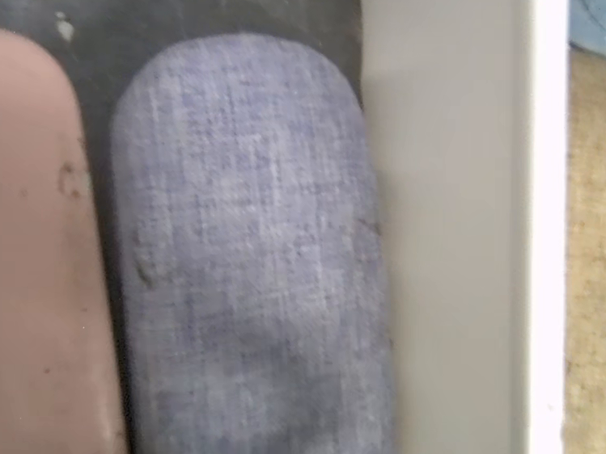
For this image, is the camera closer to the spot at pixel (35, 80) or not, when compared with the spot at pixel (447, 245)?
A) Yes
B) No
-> A
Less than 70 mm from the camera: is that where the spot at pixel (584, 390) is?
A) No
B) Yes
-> A
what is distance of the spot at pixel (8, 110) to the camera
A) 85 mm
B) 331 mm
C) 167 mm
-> A
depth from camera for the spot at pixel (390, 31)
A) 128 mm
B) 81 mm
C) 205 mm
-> A
